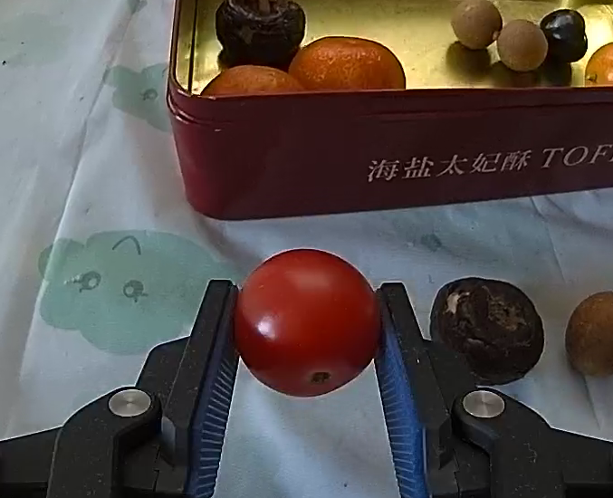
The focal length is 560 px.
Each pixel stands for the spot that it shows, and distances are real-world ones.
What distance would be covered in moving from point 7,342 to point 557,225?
18.7 centimetres

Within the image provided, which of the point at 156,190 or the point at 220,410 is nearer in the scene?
the point at 220,410

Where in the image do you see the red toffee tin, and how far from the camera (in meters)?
(464, 156), 0.170 meters

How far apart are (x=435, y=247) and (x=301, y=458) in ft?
0.265

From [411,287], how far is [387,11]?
0.155 metres

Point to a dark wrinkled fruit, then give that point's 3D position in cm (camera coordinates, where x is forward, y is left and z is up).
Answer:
(487, 330), at (14.0, -4.7, -2.2)

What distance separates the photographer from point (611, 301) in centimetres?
14.5

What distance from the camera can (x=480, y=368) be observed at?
13.7cm

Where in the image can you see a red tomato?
(306, 320)

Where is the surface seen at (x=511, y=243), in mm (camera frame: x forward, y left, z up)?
(181, -69, 0)

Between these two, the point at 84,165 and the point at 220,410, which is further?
the point at 84,165

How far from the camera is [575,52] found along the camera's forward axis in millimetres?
228

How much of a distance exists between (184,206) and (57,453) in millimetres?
127

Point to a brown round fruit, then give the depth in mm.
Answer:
(602, 332), 143 mm

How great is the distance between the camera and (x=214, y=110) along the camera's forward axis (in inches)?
5.76

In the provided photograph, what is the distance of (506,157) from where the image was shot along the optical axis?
0.568ft

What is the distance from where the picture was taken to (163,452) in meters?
0.075

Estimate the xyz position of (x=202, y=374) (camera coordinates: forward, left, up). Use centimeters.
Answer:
(8.6, 1.6, -2.0)

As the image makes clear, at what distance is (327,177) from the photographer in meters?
0.171

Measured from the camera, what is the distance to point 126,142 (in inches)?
7.86

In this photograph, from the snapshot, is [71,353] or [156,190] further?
[156,190]
